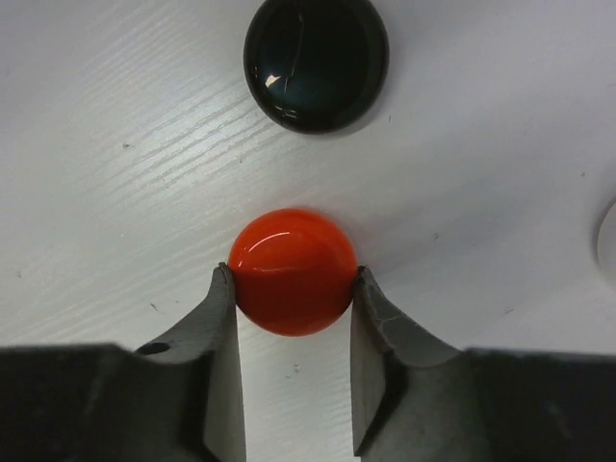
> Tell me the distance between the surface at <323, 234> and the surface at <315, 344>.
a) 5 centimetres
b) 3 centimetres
a
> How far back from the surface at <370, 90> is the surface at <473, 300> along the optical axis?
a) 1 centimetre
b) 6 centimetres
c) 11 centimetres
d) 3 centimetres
d
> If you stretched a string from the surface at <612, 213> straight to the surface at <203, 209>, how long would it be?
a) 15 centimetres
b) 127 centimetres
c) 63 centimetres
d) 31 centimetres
a
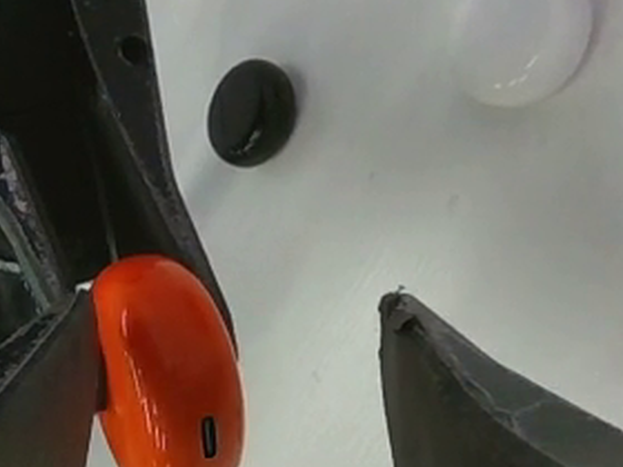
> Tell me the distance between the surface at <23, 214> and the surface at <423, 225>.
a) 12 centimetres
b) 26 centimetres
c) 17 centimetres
c
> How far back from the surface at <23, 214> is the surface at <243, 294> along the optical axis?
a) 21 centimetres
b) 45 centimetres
a
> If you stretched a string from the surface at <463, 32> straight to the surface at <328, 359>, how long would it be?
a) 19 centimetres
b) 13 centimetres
b
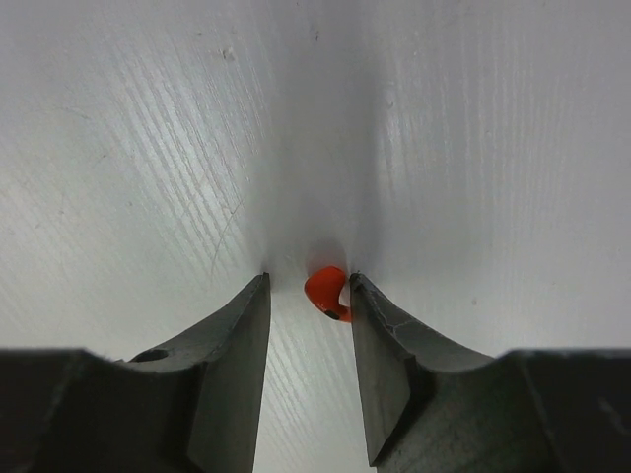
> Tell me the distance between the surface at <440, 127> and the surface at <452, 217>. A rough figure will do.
3 centimetres.
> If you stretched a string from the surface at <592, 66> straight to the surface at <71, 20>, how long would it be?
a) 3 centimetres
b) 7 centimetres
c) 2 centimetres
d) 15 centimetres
d
